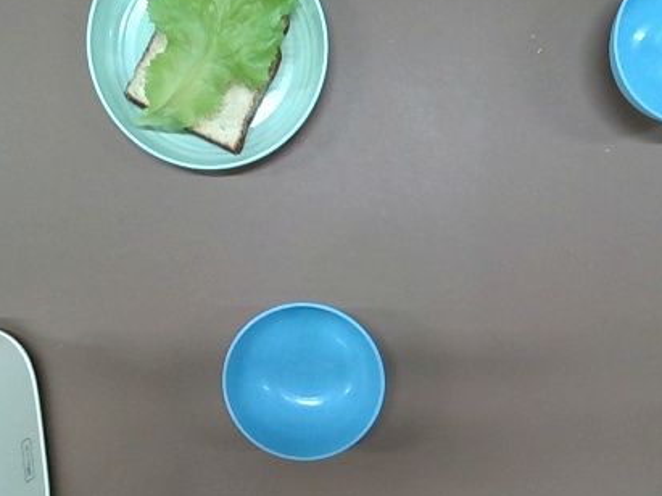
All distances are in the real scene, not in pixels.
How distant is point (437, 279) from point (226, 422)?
0.767 ft

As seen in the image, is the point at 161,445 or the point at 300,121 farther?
the point at 161,445

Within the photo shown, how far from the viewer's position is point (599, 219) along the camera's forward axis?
54.2cm

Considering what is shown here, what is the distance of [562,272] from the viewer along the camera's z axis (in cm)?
54.6

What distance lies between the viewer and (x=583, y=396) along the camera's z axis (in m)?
0.55

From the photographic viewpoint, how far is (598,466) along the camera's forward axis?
55.1cm

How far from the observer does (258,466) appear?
570 mm

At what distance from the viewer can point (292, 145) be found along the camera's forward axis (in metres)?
0.56

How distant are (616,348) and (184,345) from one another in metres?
0.39

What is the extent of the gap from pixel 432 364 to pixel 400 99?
0.773ft

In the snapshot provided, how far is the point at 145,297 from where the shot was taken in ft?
1.86

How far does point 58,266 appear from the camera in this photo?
0.57 m

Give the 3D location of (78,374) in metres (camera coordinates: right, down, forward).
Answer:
(-0.232, 0.117, 0.575)

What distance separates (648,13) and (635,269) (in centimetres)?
21.4

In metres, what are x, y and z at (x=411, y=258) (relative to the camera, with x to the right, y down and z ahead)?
(0.072, 0.010, 0.554)

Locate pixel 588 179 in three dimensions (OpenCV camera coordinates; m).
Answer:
(0.226, -0.060, 0.542)

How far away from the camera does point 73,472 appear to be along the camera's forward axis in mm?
580

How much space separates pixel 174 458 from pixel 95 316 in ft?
0.49

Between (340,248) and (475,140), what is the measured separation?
150 millimetres

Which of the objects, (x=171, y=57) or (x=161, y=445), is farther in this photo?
(x=161, y=445)
